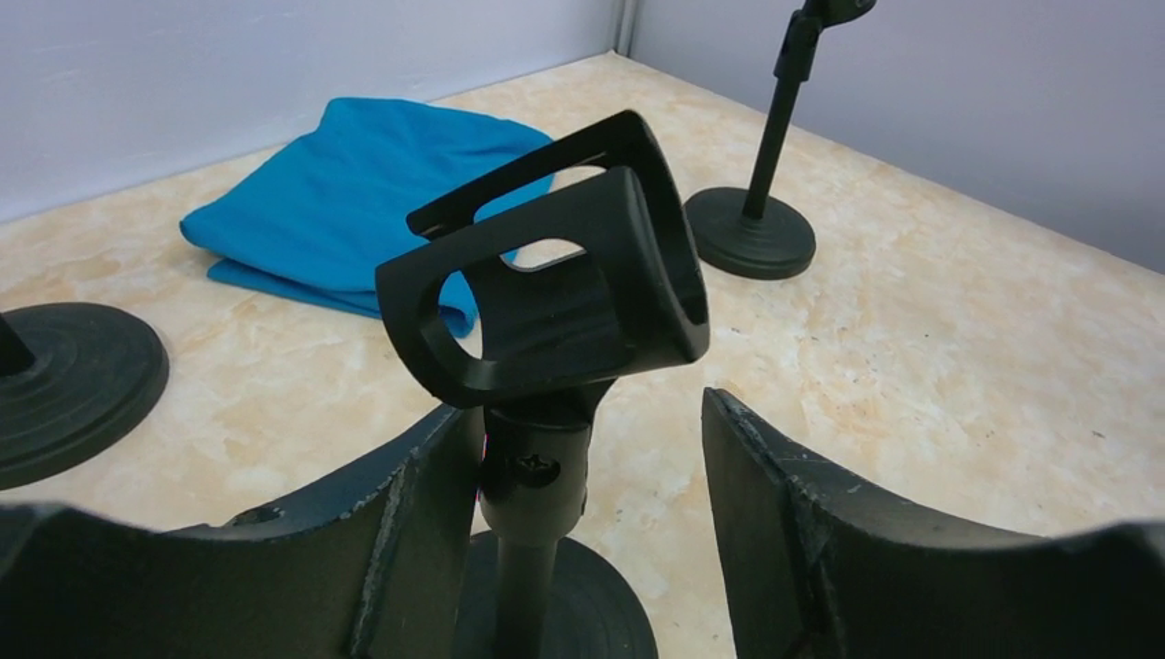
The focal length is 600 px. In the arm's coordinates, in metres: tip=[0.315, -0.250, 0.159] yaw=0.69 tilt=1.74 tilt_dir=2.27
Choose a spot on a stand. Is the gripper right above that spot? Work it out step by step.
Stand: pixel (83, 353)
Going straight down, the gripper lands at: (559, 629)
Error right in the image ≈ -0.246 m
Error up in the image ≈ 0.119 m
Image right, in the arm's axes = (cos(yaw), sin(yaw)) = (cos(0.69), sin(0.69)) = (0.771, 0.637)
Image up, in the arm's axes = (-sin(yaw), cos(yaw)) = (-0.637, 0.771)
Move = error right × image right + error up × image up = -0.246 × (0.771, 0.637) + 0.119 × (-0.637, 0.771) = (-0.265, -0.065) m
Target = tip + move = (0.315, -0.250) + (-0.265, -0.065) = (0.050, -0.315) m
Distance to move = √((-0.265)² + (-0.065)²) = 0.273 m
Lined up (within 0.02 m)? 0.273 ≥ 0.02, so no
